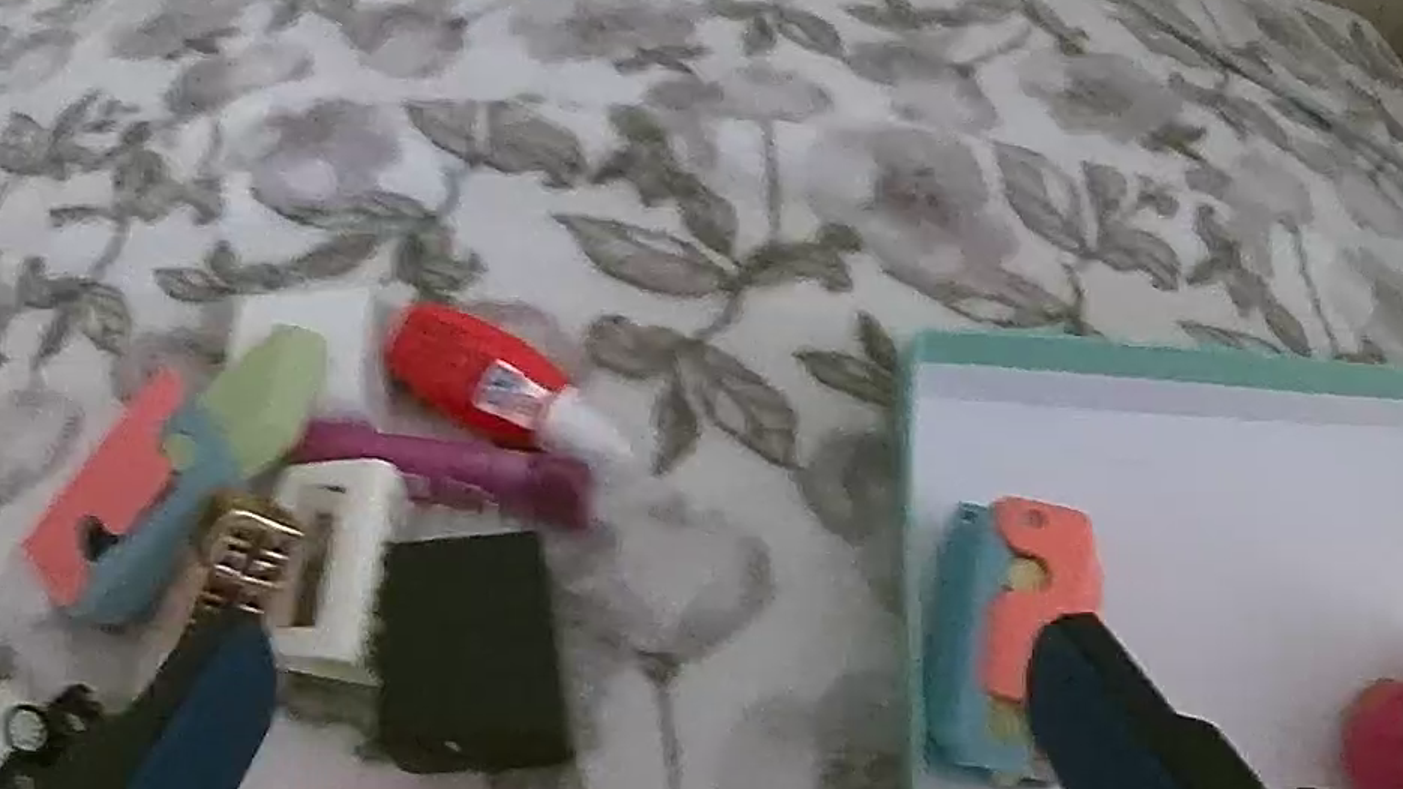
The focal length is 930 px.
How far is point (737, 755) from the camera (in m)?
0.206
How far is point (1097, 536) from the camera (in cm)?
23.2
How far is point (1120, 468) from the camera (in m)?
0.244
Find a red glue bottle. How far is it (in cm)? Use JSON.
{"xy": [468, 368], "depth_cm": 24.8}
